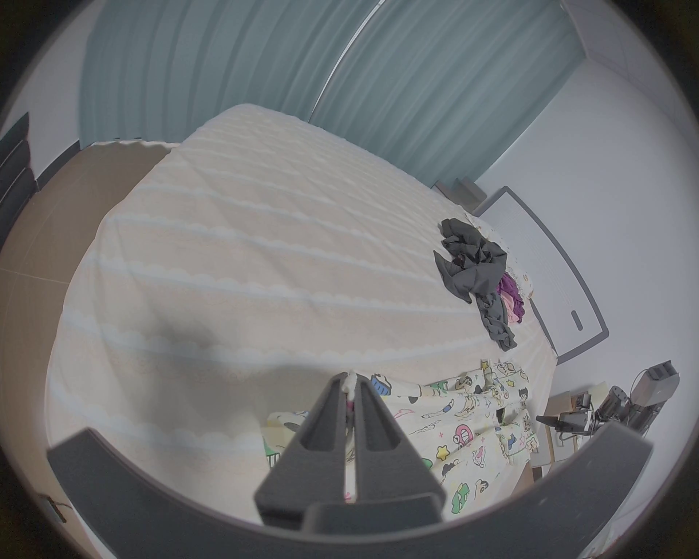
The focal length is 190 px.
What's the depth of point (411, 264) in this frame? Answer: That's 406 millimetres.
What's the depth to point (342, 184)? Answer: 469 millimetres.
Say how far point (274, 289) is from point (425, 342). Answer: approx 244 millimetres
Depth reading at point (425, 342)? Answer: I'd say 290 millimetres.
Determine whether point (274, 289) is positioned at a distance of less than 400 millimetres from the camera. (yes/no) Answer: Yes.
So how far away from us is point (377, 340) in this picture? Answer: It's 245 millimetres away.
depth from camera for point (280, 172) Answer: Maybe 362 millimetres.
